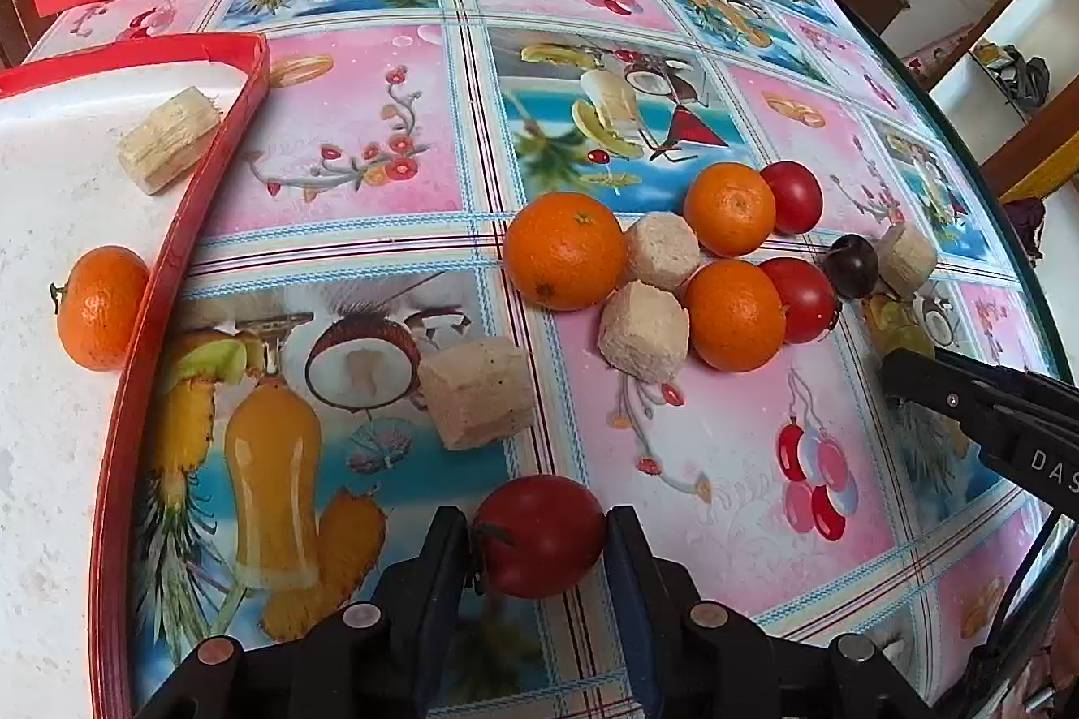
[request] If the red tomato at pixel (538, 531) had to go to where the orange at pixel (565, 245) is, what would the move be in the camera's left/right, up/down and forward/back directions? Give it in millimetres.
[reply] right by 8; up by 70; forward by 26
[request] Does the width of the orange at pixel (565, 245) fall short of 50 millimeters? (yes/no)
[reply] yes
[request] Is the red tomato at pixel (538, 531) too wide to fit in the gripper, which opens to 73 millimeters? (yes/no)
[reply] no
